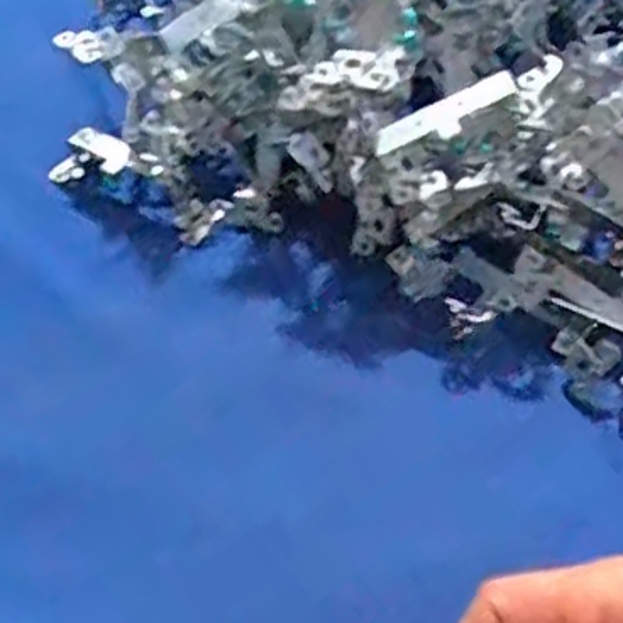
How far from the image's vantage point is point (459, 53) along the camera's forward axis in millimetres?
519

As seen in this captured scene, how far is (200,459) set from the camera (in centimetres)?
44.5

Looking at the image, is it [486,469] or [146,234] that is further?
[146,234]

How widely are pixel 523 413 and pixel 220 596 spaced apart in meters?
0.16

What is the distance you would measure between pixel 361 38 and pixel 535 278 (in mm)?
146

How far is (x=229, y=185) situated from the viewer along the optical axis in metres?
0.52

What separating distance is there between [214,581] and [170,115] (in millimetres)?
248

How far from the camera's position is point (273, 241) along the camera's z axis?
508mm

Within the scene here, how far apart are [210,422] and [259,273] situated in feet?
0.28

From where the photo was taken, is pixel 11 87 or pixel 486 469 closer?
pixel 486 469

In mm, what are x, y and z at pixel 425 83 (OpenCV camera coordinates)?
(60, -120, 510)

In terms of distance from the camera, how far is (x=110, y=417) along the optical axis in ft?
1.51

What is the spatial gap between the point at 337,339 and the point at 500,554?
0.13m

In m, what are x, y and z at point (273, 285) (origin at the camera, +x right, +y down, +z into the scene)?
(-0.019, -0.013, 0.492)

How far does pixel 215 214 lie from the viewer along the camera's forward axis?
52.2cm

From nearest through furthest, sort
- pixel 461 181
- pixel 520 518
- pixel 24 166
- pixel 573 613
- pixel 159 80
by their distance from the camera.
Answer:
1. pixel 573 613
2. pixel 520 518
3. pixel 461 181
4. pixel 159 80
5. pixel 24 166

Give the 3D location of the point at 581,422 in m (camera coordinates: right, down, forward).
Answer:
(0.124, 0.051, 0.435)

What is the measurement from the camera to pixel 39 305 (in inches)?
19.63

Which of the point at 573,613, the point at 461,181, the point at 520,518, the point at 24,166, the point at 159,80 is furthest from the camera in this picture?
the point at 24,166

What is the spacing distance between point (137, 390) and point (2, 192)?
16.3 centimetres

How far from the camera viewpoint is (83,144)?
1.730 ft

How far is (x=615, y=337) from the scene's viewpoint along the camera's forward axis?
1.427 ft

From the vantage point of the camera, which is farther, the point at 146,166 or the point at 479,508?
the point at 146,166
